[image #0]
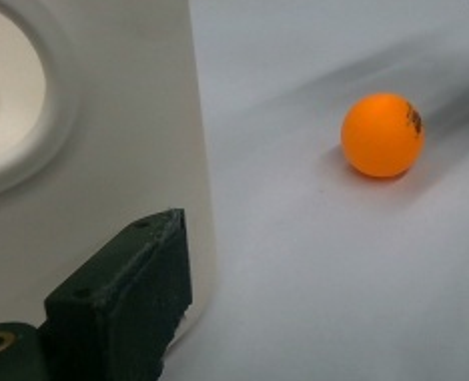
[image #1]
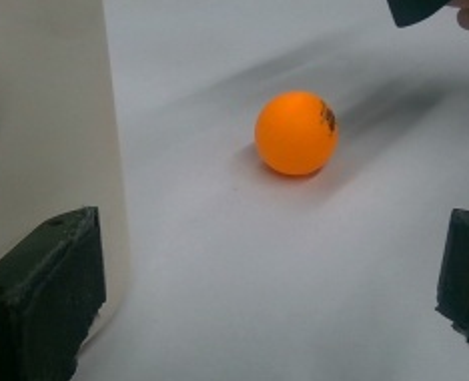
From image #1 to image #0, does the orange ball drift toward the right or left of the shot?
right

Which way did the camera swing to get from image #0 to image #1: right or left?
right

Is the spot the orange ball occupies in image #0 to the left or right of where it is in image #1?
right

